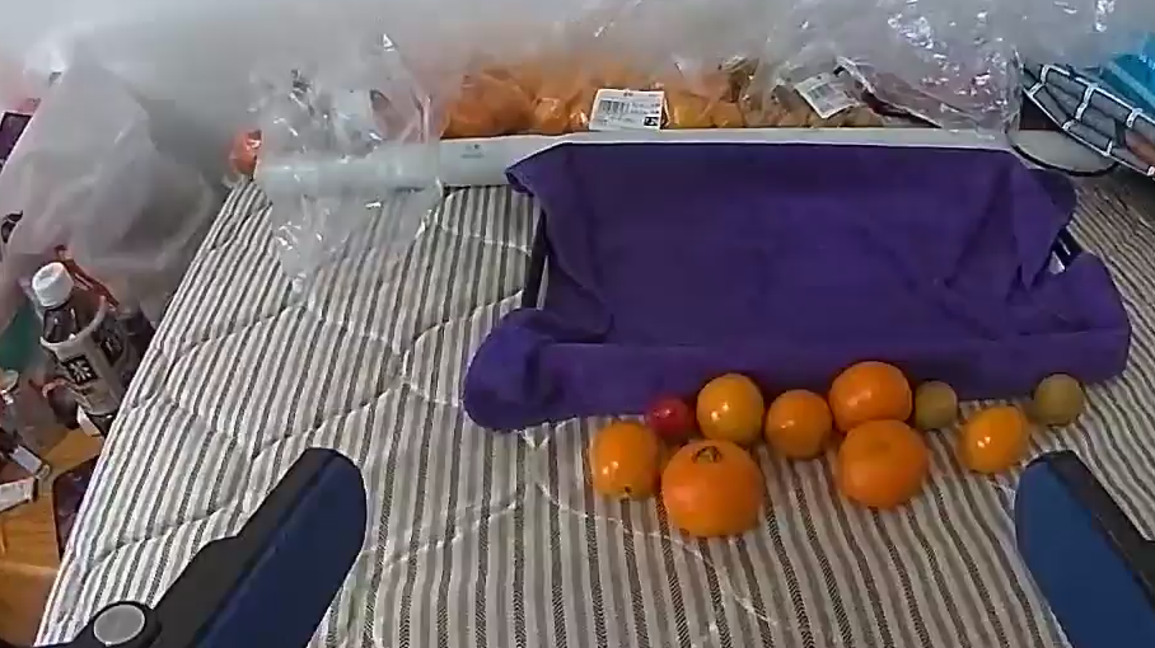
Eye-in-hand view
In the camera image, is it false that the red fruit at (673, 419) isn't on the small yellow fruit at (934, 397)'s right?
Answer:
no
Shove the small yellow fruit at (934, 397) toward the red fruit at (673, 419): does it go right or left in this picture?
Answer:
left
